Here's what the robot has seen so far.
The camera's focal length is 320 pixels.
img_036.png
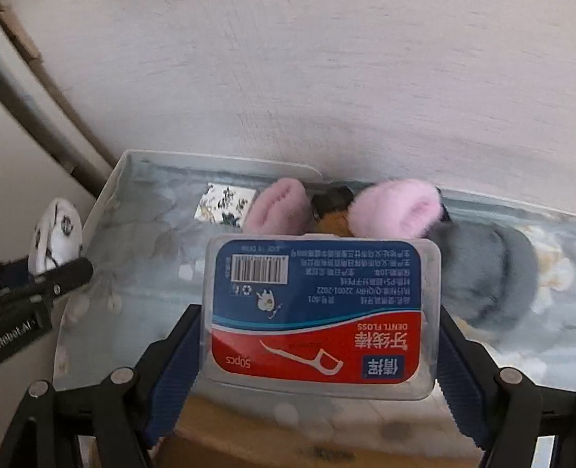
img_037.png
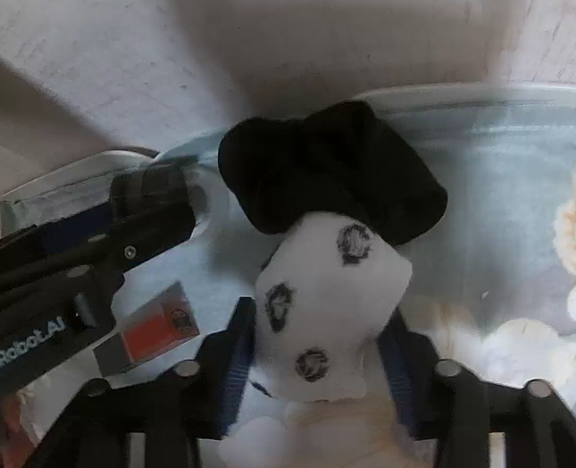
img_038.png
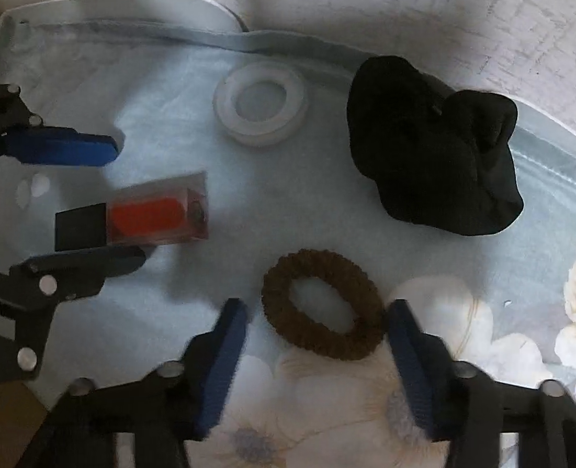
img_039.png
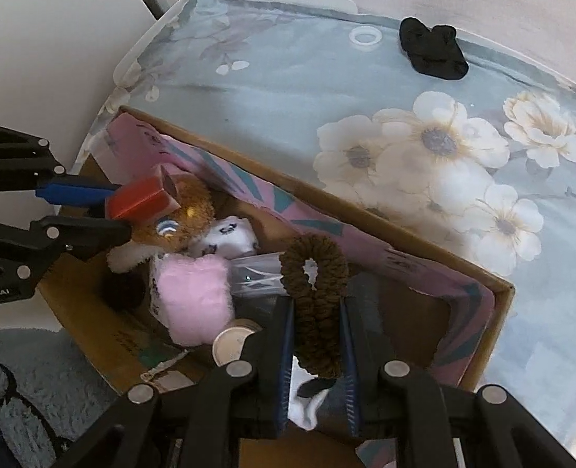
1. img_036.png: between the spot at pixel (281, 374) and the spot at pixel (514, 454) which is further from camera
The spot at pixel (281, 374).
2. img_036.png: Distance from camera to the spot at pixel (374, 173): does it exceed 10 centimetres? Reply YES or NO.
YES.
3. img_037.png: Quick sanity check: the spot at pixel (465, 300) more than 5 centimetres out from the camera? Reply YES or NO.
YES.
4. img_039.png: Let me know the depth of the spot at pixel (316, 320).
11.7 centimetres.
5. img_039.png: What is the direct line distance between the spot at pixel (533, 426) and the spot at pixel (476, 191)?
22.5 centimetres.
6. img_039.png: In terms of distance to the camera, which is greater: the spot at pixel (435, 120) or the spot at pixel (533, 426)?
The spot at pixel (435, 120).
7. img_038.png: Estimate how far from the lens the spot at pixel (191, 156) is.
15.3 centimetres.
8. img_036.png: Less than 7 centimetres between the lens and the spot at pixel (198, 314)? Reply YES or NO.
NO.
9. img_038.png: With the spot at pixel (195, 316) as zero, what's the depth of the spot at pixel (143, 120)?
2.1 centimetres.
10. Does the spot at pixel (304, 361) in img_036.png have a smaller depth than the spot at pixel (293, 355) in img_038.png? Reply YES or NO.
YES.
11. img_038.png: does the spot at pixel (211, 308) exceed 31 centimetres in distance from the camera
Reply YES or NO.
NO.
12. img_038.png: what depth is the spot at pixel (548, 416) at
4.7 centimetres.
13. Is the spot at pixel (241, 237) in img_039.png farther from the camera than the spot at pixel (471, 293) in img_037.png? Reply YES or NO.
YES.
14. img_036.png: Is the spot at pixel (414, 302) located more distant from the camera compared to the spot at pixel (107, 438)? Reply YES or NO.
YES.
